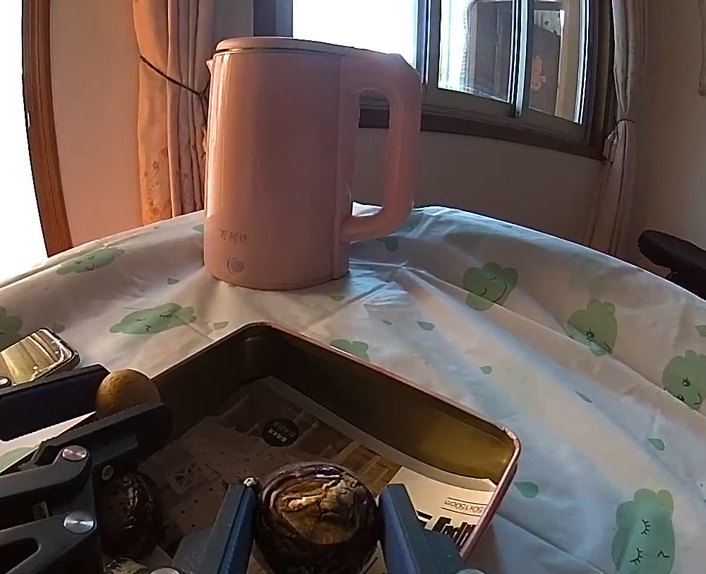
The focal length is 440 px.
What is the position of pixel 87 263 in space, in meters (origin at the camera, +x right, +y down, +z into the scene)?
(-0.239, -0.033, 0.345)

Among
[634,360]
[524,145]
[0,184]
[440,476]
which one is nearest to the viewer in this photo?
[440,476]

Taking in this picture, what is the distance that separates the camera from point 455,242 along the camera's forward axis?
0.39 meters

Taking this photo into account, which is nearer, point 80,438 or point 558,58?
point 80,438

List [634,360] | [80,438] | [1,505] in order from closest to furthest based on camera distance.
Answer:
[1,505] → [80,438] → [634,360]

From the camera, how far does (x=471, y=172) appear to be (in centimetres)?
150.1

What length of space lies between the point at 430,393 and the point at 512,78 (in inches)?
70.75

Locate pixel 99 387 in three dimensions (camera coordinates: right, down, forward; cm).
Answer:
(-9.4, 3.4, 13.8)

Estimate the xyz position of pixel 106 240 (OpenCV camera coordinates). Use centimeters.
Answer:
(-25.2, -6.0, 39.9)

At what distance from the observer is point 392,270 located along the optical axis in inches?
15.45

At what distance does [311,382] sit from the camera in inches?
8.76

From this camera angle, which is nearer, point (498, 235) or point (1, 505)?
point (1, 505)

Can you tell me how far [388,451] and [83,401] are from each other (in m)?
0.14

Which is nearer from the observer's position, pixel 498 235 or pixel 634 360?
pixel 634 360

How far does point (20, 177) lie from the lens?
76.6cm

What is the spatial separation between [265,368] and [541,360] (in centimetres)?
18.7

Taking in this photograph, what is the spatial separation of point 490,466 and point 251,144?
28.4 cm

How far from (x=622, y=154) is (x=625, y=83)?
37.4 centimetres

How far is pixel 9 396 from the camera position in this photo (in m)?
0.11

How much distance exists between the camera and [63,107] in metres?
0.75

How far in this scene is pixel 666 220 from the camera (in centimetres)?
190.0

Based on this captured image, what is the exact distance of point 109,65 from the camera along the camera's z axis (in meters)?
0.76

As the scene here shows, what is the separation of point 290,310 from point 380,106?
1052 mm
